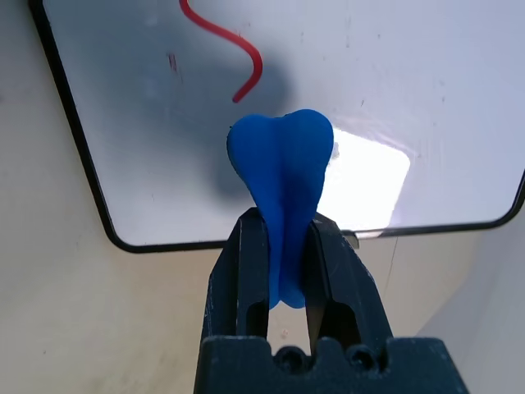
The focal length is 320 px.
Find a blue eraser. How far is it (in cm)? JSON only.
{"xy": [282, 165], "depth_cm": 10.4}
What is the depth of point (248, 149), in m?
0.102
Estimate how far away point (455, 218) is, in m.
0.168
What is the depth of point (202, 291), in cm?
18.6
